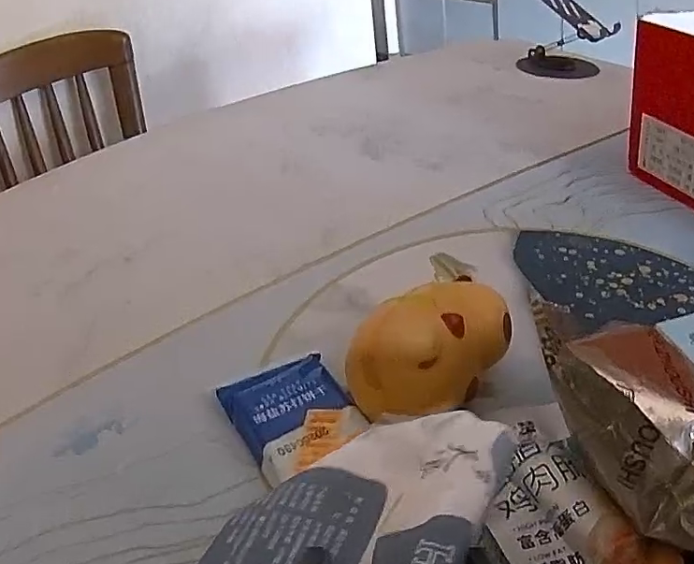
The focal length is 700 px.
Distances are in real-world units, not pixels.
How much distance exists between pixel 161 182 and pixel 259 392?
0.274 m

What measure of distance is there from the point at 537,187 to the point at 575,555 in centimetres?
28.5

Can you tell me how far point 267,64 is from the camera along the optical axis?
1233 mm

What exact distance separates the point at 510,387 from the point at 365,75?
472 mm

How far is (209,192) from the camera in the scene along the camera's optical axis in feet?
1.576

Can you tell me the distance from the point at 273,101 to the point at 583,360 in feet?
1.588

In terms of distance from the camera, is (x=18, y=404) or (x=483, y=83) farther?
(x=483, y=83)

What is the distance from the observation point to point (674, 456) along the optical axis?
17.9cm

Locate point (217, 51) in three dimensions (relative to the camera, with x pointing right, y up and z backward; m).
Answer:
(-0.232, 0.415, -1.197)

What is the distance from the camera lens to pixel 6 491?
267 mm

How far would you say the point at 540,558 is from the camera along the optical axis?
0.200 meters

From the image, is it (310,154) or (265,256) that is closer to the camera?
(265,256)

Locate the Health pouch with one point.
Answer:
(401,552)

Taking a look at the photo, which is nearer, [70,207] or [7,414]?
[7,414]

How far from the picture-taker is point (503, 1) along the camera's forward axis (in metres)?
2.637

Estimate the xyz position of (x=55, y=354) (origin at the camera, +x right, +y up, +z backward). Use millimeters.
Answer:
(-152, -34, -344)

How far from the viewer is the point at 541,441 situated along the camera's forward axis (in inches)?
9.45

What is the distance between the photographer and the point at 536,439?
9.52 inches
